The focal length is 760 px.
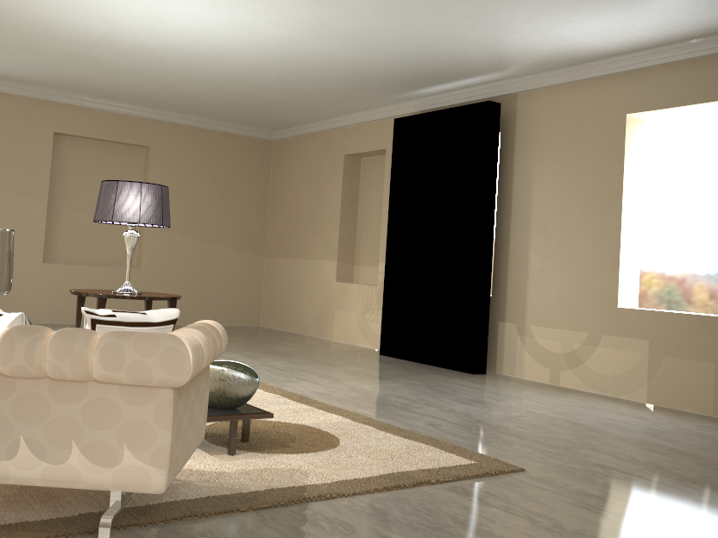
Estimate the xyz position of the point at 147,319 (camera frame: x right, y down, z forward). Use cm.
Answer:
(-57, 14, 207)

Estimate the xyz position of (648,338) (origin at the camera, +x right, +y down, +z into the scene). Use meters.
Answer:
(1.90, 0.45, 5.11)

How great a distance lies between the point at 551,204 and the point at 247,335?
3.50 m

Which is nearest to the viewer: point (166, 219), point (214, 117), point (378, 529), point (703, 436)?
point (378, 529)

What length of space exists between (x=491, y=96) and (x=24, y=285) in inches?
191

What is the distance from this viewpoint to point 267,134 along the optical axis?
357 inches

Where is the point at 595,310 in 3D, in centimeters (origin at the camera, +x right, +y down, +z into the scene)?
(165, 29, 545)

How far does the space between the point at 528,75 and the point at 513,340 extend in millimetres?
2078

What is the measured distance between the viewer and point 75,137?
787cm

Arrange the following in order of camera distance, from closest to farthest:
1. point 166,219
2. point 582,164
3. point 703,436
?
point 703,436
point 166,219
point 582,164

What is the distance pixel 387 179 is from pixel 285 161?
6.41ft

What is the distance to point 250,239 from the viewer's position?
29.6 ft

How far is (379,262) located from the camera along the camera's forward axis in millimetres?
7403

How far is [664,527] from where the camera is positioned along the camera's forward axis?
8.16ft

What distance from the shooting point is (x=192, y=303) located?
8.60 m

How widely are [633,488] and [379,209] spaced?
515 cm

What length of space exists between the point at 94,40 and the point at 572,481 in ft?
15.4

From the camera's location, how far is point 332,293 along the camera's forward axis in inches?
315

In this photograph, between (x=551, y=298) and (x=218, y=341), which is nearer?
(x=218, y=341)

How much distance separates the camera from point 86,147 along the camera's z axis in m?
7.95

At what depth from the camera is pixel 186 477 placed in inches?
101

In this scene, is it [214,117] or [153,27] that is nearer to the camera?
[153,27]

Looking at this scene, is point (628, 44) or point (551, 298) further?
point (551, 298)
